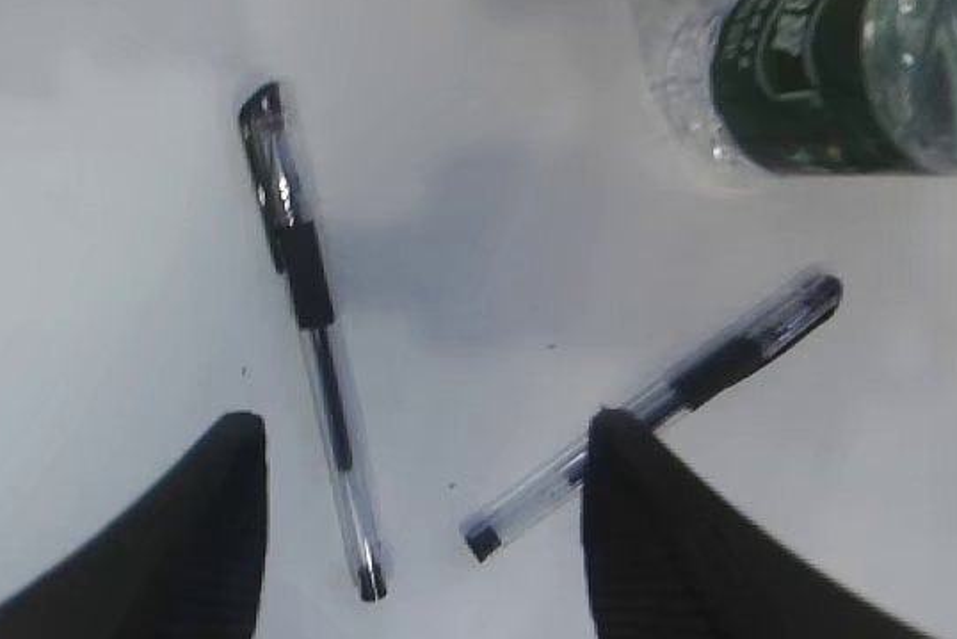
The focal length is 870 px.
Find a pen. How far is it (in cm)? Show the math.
Pixel: (290, 228)
Edge pixels: (256, 93), (382, 597)
Span in the image = √((382 - 256)² + (597 - 93)²) = 520 px
Physical span ≈ 14.8 cm
Distance = focal length × physical span / span in the image = 870 × 14.8 / 520 = 24.8 cm
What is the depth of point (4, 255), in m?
0.222
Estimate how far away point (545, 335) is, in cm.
26.9
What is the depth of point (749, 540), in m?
0.086
